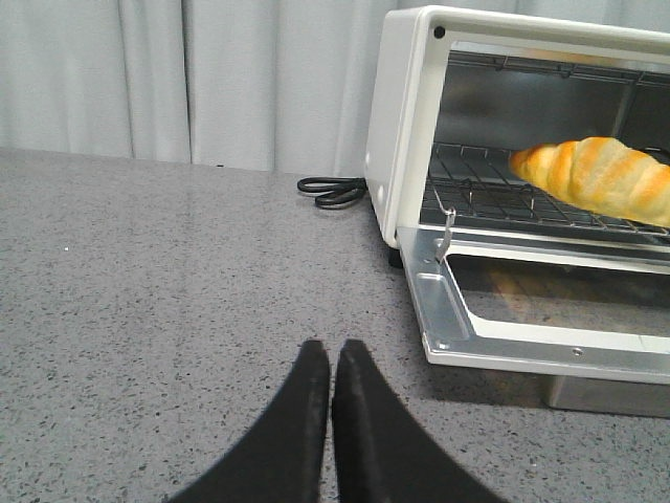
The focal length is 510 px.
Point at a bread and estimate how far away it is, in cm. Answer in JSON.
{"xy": [597, 175], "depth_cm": 37.6}
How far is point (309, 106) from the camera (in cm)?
66.4
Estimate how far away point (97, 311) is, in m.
0.338
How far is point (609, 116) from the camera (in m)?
0.588
